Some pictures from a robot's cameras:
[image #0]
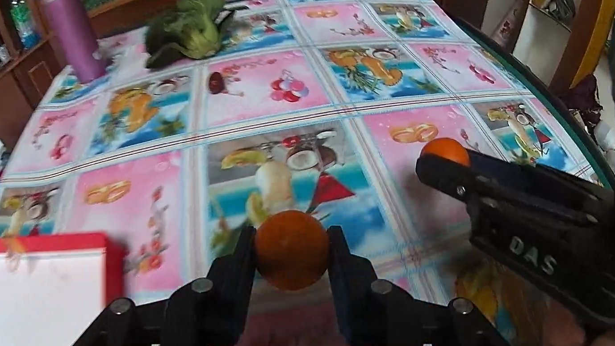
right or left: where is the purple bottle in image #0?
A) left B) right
A
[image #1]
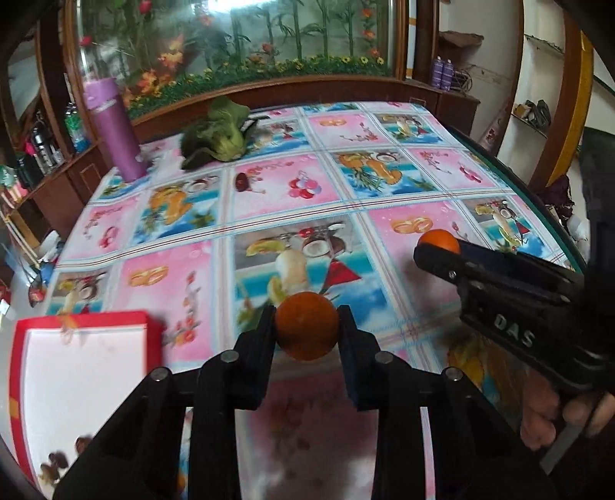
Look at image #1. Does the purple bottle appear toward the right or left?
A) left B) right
A
